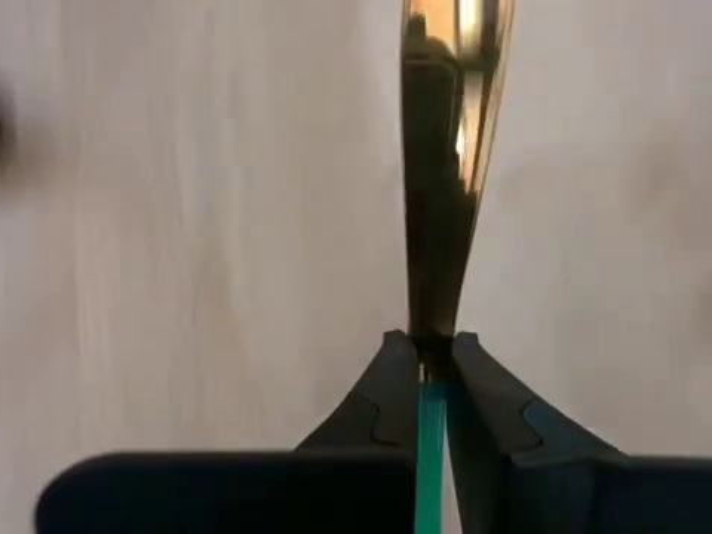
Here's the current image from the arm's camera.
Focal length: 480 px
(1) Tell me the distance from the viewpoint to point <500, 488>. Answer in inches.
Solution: Roughly 2.4 in from the viewpoint.
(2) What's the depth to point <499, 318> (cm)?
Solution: Close to 19.2 cm.
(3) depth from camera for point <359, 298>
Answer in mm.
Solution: Approximately 199 mm.
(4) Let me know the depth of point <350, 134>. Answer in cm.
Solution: About 21.6 cm from the camera.
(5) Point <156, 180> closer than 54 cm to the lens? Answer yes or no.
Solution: Yes.
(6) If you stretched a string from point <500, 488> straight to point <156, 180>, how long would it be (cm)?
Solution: Estimated: 20.3 cm.
